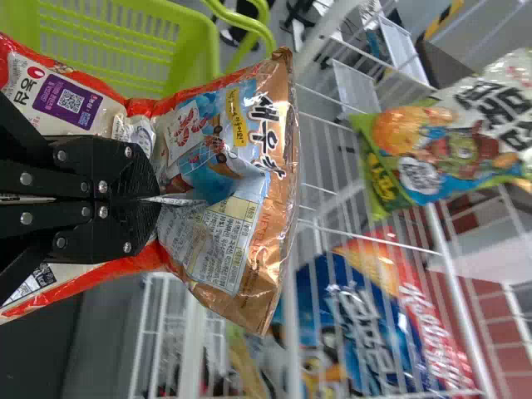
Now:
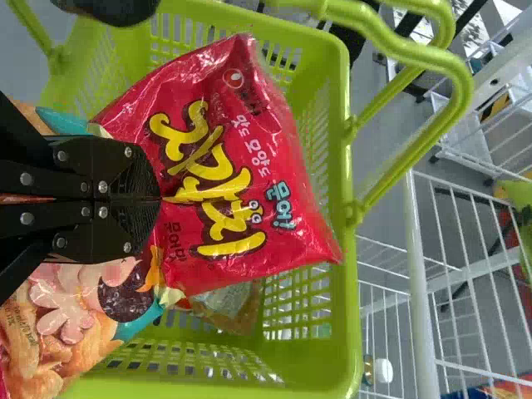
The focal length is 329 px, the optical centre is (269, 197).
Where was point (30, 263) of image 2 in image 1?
on the gripper
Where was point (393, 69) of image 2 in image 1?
[299, 37]
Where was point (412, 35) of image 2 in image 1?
[315, 4]
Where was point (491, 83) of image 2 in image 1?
[320, 37]
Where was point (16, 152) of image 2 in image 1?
on the gripper
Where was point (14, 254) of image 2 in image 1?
on the gripper
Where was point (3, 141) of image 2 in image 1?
on the gripper
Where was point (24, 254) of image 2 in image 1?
on the gripper
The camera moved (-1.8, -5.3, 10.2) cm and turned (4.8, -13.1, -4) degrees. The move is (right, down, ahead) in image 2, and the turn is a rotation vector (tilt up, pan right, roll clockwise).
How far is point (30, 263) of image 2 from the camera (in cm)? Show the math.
Match in image 1: it moves with the camera, so can't triangulate
Depth ≈ 10.2 cm
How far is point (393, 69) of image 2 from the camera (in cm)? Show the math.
Match in image 1: (299, 37)
Lens distortion: small
Corrected for the turn = (299, 37) rotated by (-4.8, 13.1, 4) degrees = (386, 68)
Disparity in x = 386 − 393 = -7 px, too small to triangulate
Depth ≈ 219.9 cm
